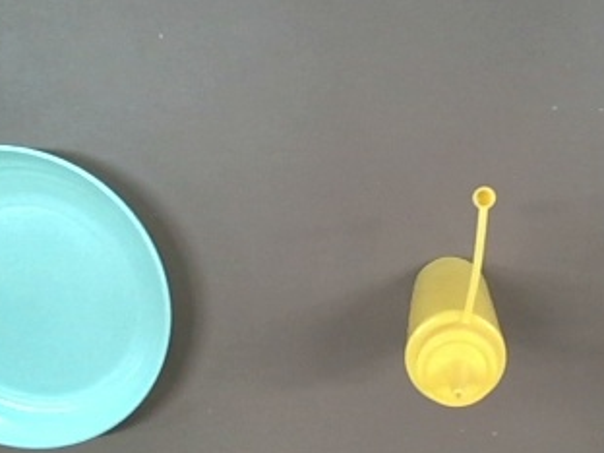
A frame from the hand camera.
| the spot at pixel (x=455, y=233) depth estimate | 47.2 centimetres. |
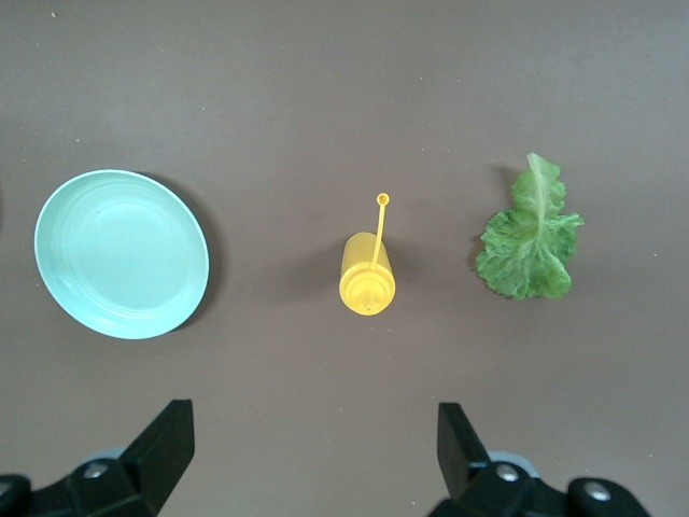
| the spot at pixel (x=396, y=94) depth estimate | 44.5 centimetres. |
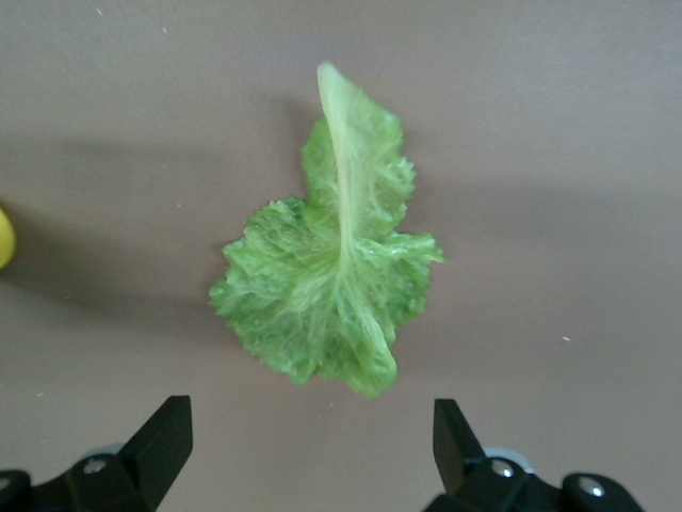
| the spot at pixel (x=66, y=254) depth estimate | 22.0 centimetres. |
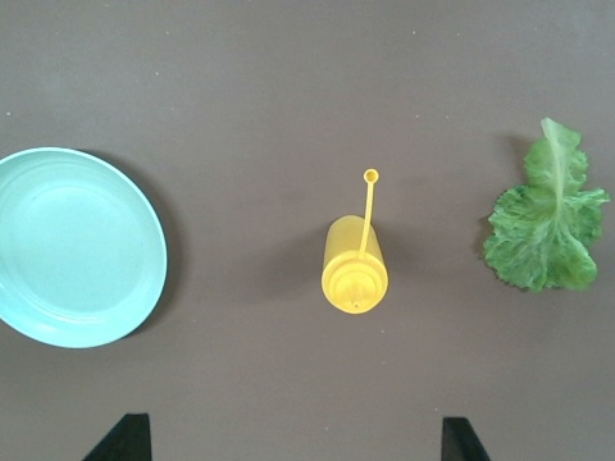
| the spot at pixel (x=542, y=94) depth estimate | 45.0 centimetres. |
